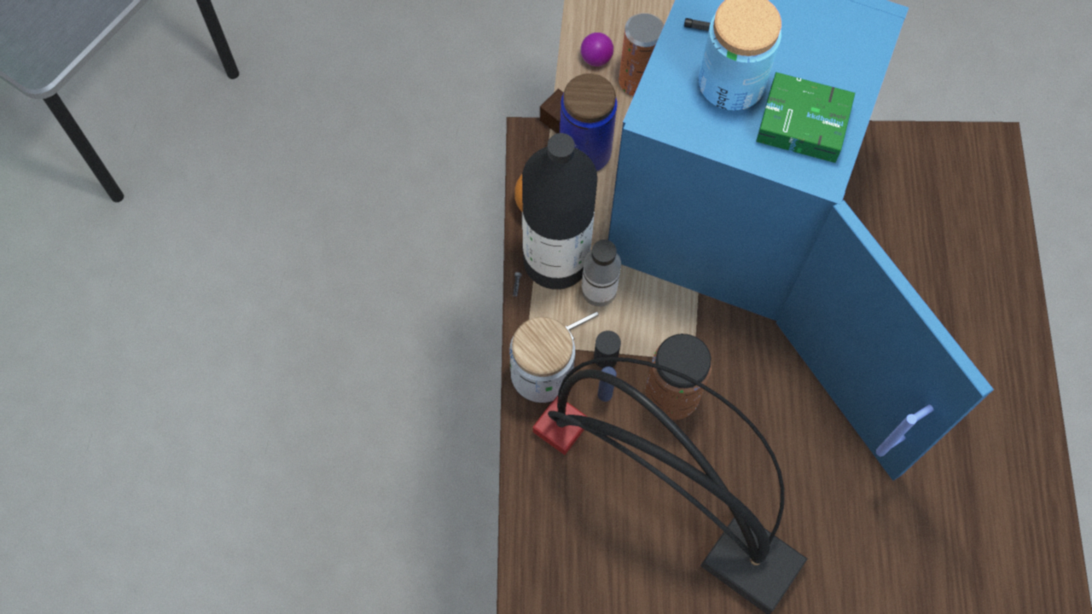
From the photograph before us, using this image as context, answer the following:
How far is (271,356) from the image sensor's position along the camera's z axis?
2.63 meters

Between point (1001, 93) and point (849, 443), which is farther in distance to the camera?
point (1001, 93)

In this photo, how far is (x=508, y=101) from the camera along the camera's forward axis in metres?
2.86

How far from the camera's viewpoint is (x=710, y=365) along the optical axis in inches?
59.31

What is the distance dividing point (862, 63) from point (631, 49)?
0.37 metres

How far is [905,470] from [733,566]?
0.24 metres

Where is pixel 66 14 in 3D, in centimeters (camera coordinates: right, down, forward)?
(-89.6, -54.7, 239.1)

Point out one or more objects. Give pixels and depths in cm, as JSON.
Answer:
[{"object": "ball", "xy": [596, 49], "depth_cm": 177.3}, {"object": "bottle", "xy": [558, 212], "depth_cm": 147.2}]

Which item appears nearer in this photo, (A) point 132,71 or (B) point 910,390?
(B) point 910,390

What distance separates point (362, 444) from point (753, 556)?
1.22m

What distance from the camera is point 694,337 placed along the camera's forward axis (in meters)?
1.52

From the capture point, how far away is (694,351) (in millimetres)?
1511

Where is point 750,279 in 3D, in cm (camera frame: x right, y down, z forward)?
(25.4, -3.4, 159.1)

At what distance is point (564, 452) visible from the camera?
159.3 cm

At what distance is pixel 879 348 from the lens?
1.43 metres

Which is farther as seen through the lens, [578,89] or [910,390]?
[578,89]

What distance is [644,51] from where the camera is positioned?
5.526ft

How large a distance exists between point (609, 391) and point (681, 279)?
0.615 ft
